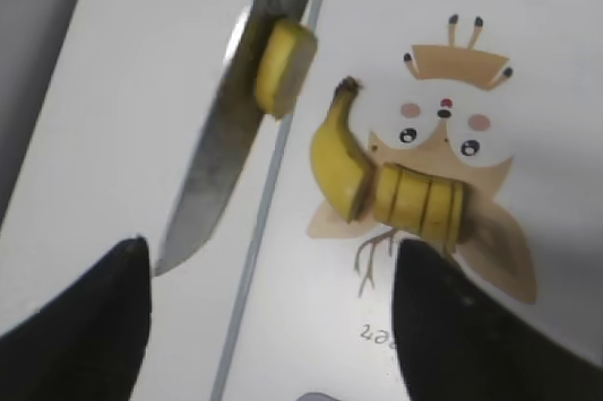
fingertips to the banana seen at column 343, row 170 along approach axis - 22.3cm
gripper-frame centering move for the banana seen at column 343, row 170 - 5.1cm to the right / 7.4cm down
